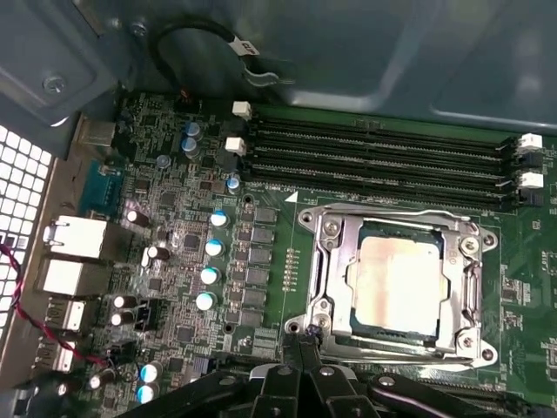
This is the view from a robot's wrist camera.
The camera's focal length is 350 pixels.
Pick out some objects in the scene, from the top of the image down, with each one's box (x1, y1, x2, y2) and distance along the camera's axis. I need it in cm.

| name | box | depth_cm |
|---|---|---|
| black cable | [147, 15, 282, 104] | 16.1 |
| green motherboard | [80, 94, 557, 418] | 19.1 |
| black RAM slot | [257, 118, 500, 158] | 18.8 |
| blue silver capacitor | [183, 122, 203, 141] | 18.6 |
| blue silver capacitor | [181, 137, 199, 159] | 18.4 |
| black RAM slot | [252, 137, 500, 175] | 18.7 |
| black RAM slot | [250, 149, 504, 192] | 18.5 |
| black RAM slot | [243, 166, 501, 210] | 18.5 |
| blue silver capacitor | [226, 175, 241, 195] | 17.9 |
| metal CPU socket bracket | [285, 204, 498, 371] | 16.7 |
| blue silver capacitor | [210, 210, 230, 228] | 17.5 |
| blue silver capacitor | [205, 239, 225, 257] | 17.2 |
| blue silver capacitor | [196, 292, 217, 311] | 16.7 |
| blue silver capacitor | [139, 361, 163, 383] | 16.1 |
| blue silver capacitor | [137, 383, 159, 404] | 15.9 |

